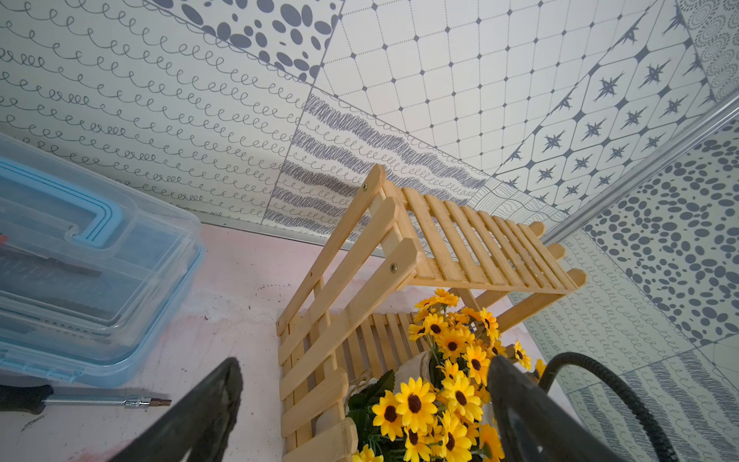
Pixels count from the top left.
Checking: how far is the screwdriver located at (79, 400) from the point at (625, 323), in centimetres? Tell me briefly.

The Euclidean distance from the screwdriver located at (79, 400) to the point at (625, 323) measures 99.0 centimetres.

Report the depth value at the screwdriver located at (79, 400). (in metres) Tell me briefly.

In this image, the depth of the screwdriver located at (79, 400) is roughly 0.245 metres.

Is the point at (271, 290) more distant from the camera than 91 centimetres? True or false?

False

